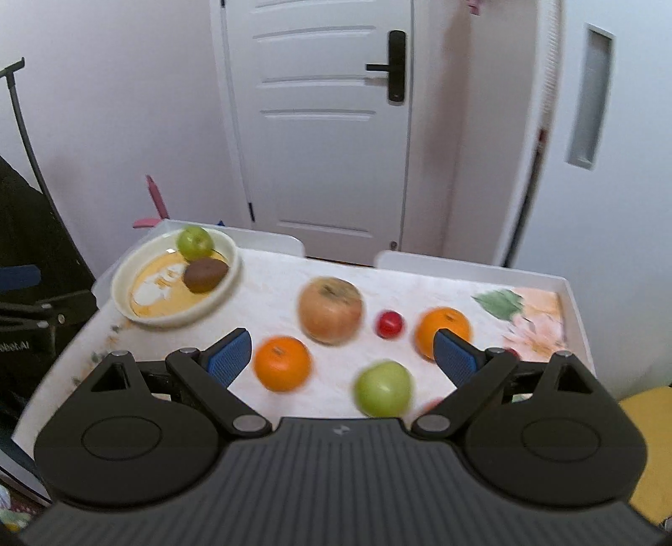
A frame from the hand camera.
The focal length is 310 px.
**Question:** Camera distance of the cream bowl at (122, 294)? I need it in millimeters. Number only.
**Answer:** 373

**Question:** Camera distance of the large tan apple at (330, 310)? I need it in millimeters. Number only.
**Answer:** 306

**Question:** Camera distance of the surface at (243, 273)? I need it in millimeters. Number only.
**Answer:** 436

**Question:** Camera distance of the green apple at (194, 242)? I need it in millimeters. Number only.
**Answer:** 426

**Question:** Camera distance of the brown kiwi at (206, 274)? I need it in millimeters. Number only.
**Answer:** 382

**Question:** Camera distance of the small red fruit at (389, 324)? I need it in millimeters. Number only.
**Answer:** 334

